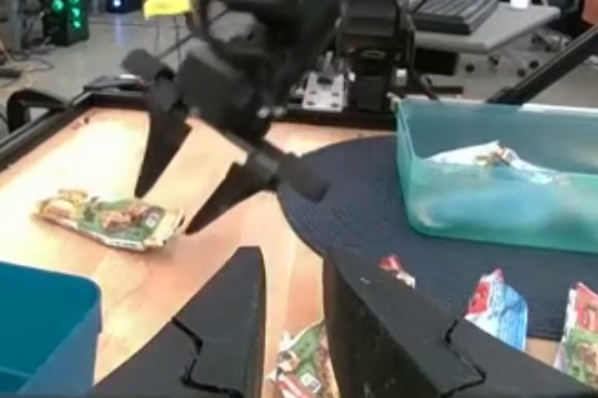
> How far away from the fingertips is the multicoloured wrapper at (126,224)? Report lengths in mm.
369 mm
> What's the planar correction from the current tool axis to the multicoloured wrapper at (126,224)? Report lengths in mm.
96 mm to the left; 150 mm down
